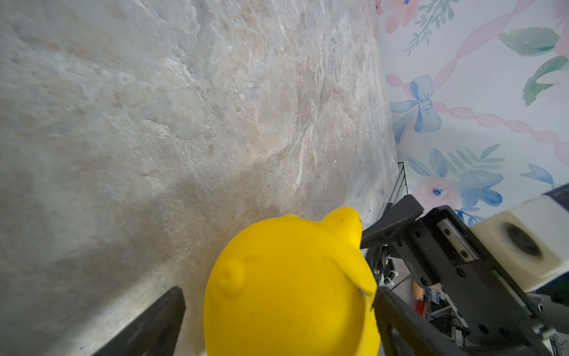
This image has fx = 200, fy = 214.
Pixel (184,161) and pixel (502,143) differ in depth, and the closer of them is pixel (184,161).
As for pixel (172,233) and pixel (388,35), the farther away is pixel (388,35).
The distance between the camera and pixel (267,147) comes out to 0.186 metres.
